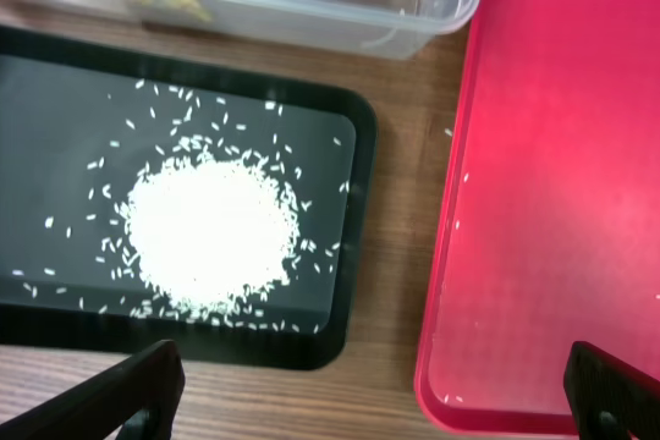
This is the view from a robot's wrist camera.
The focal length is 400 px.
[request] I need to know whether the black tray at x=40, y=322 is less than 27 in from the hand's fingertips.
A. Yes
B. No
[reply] A
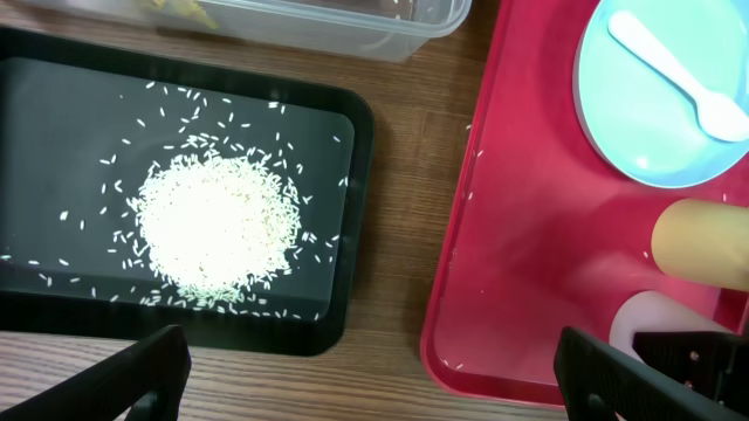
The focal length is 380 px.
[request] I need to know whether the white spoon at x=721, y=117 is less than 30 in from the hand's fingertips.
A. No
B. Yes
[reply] B
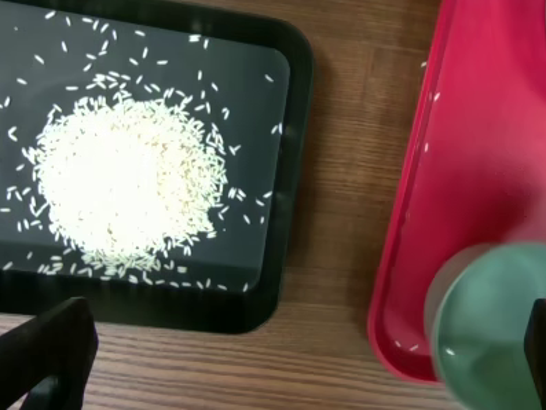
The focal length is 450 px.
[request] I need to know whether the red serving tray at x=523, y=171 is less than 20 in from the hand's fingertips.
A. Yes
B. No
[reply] A
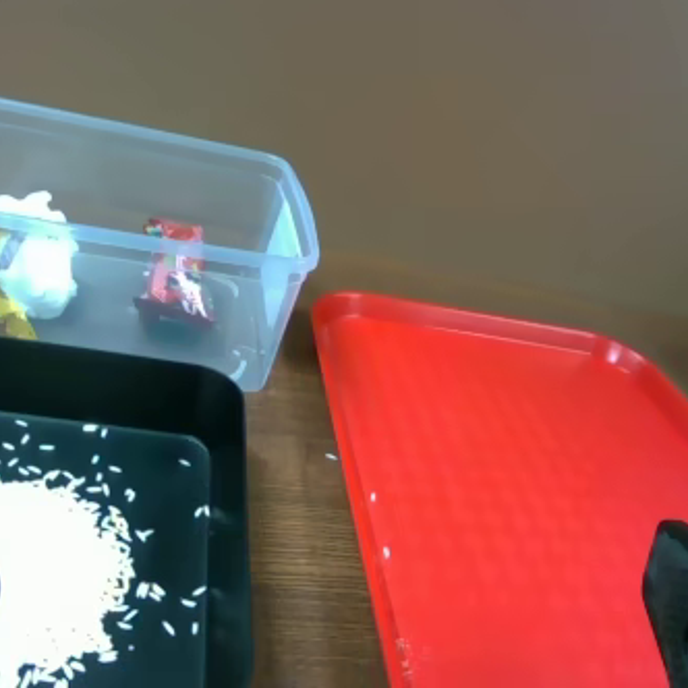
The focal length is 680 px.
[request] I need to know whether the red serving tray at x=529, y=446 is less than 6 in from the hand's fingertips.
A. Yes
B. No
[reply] B
